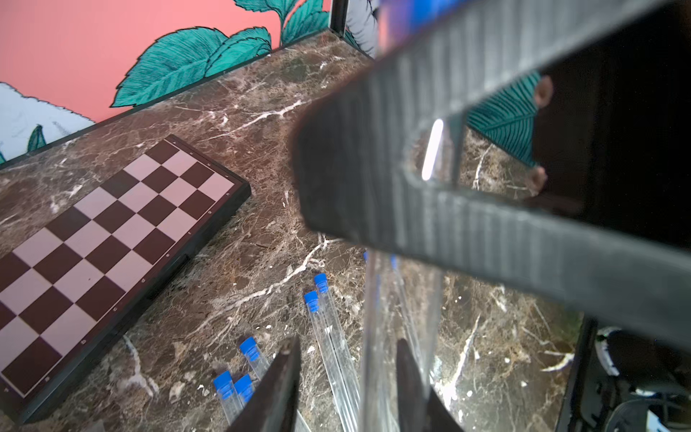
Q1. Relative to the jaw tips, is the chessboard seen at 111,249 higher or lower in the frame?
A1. Higher.

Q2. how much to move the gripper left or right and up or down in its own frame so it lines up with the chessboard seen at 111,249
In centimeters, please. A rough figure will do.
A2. 25 centimeters left, 7 centimeters down.

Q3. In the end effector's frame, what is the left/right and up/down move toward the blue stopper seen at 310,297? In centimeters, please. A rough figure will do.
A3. 4 centimeters left, 14 centimeters down.

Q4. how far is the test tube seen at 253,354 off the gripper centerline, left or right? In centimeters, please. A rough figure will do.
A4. 9 centimeters left.

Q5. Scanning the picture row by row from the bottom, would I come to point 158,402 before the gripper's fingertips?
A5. Yes.

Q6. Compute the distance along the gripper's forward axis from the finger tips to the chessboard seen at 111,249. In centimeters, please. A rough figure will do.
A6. 16 centimeters.

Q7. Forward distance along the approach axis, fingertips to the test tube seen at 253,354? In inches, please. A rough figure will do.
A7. 4 inches.

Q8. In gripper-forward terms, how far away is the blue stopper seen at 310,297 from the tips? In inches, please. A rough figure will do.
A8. 6 inches.

